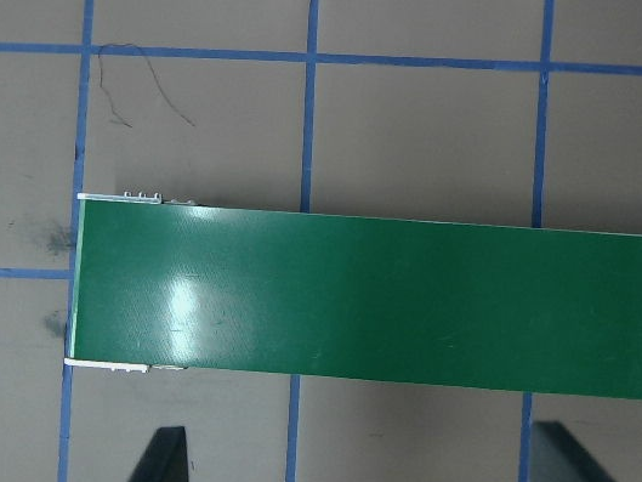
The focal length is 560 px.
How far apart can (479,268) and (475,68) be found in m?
0.22

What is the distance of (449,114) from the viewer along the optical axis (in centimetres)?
58.9

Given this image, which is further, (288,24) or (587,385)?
(288,24)

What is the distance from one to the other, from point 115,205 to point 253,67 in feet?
0.67

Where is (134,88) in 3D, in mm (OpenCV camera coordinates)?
(-200, -163, 594)

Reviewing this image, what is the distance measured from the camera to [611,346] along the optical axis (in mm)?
512

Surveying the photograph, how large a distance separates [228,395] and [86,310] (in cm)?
17.0

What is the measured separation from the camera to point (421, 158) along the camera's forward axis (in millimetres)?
589

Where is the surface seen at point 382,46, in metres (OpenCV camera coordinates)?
(0.065, -0.206, 0.591)

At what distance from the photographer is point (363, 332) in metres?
0.52

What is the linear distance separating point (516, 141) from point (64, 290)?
1.646 ft

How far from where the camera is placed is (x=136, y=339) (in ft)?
1.71

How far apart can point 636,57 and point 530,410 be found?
38.5 cm

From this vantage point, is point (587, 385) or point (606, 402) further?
point (606, 402)

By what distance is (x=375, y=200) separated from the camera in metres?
0.59

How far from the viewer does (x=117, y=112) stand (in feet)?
1.95

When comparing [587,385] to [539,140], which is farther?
[539,140]

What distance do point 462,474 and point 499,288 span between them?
0.21 meters

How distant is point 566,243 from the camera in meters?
0.51

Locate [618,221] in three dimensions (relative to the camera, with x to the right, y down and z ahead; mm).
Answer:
(309, -20, 586)

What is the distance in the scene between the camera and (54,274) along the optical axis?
59.4cm
